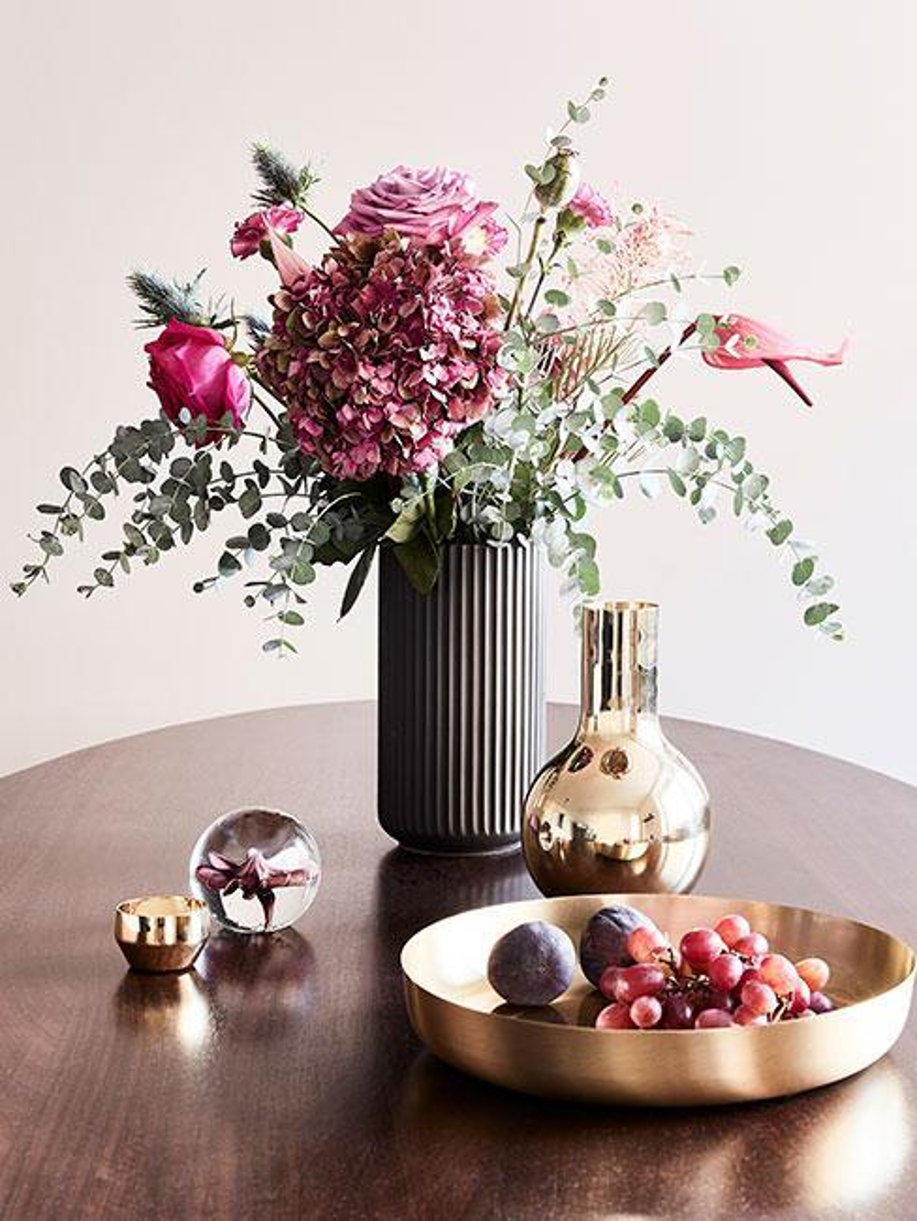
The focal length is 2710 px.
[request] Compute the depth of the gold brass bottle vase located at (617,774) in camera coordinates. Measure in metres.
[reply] 1.675 metres
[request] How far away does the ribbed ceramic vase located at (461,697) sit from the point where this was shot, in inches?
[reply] 73.1 inches
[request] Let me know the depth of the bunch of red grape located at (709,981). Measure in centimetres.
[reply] 142.9 centimetres
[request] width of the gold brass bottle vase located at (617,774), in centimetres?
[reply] 10.0 centimetres
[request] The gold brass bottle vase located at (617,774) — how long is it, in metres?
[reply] 0.179 metres
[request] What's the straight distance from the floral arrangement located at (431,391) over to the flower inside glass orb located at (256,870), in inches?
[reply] 12.4 inches
